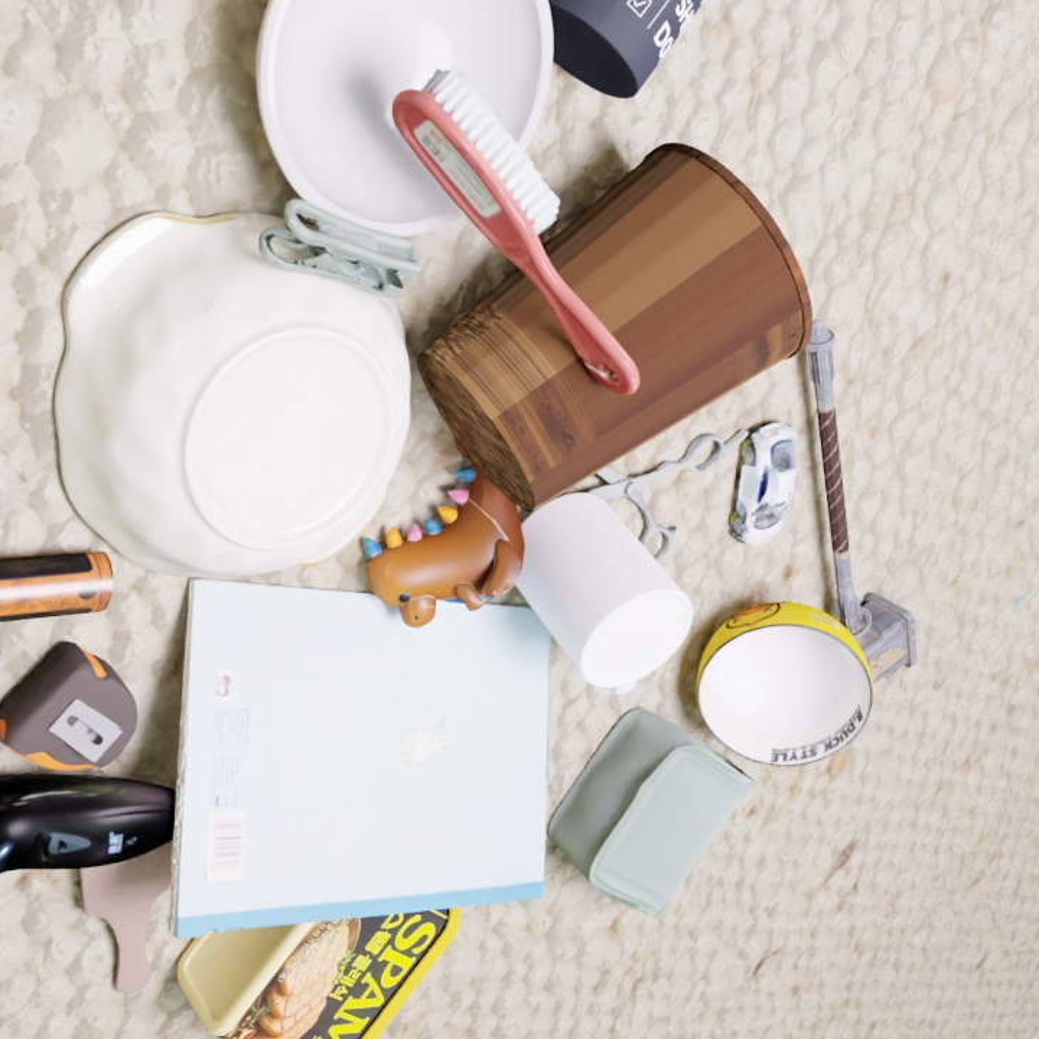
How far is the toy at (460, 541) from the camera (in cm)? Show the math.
Opposite edges: (382, 603), (518, 506)
Actual span parallel to the image plane ≈ 9.2 cm
Span in pixels = √((518 - 382)² + (603 - 506)²) = 167 px
Focal length ≈ 1320 px
Depth = focal length × actual span / span in pixels = 1320 × 9.2 / 167 = 72.7 cm
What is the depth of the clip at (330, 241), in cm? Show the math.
Opposite edges: (261, 232), (403, 285)
Actual span parallel to the image plane ≈ 6.9 cm
Span in pixels = √((403 - 261)² + (285 - 232)²) = 152 px
Depth = focal length × actual span / span in pixels = 1320 × 6.9 / 152 = 59.9 cm
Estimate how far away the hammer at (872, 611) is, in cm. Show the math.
Opposite edges: (810, 332), (907, 667)
Actual span parallel to the image plane ≈ 24.6 cm
Span in pixels = √((907 - 810)² + (667 - 332)²) = 349 px
Depth = focal length × actual span / span in pixels = 1320 × 24.6 / 349 = 93.0 cm
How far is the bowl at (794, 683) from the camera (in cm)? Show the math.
Opposite edges: (695, 683), (872, 683)
Actual span parallel to the image plane ≈ 12.4 cm
Span in pixels = 872 - 695 = 177 px
Depth = focal length × actual span / span in pixels = 1320 × 12.4 / 177 = 92.5 cm
